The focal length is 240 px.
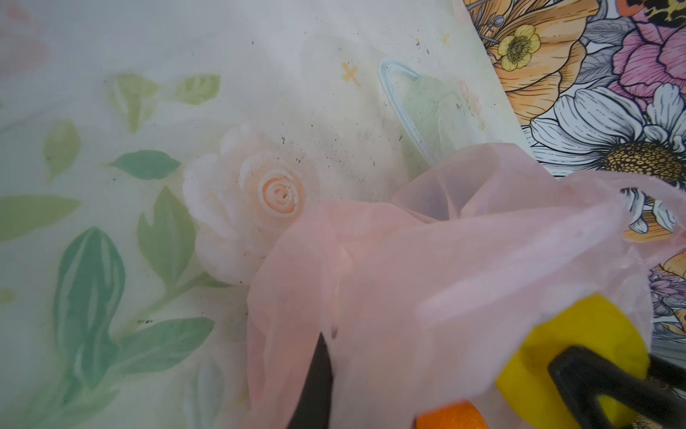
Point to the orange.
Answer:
[451,416]

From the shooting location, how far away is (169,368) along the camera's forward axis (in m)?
0.124

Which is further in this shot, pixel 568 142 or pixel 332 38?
pixel 568 142

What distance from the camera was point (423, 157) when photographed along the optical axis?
27.4cm

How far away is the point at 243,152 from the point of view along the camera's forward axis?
160 mm

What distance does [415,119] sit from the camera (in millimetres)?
276

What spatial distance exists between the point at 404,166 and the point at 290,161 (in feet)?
0.425

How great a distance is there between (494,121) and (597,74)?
15.8 cm

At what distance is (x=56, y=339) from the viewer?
104 millimetres

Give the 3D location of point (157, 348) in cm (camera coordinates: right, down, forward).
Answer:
(-9.0, 6.7, 12.2)

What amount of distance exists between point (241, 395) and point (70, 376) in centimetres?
7.7

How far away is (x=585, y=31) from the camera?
0.356 meters

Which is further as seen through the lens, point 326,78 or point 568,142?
point 568,142

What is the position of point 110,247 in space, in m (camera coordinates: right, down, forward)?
(-0.110, 0.019, 0.118)

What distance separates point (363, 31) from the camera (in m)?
0.248

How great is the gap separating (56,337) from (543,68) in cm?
62.5

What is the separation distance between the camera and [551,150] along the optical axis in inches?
18.91

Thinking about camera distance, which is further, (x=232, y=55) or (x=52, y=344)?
(x=232, y=55)
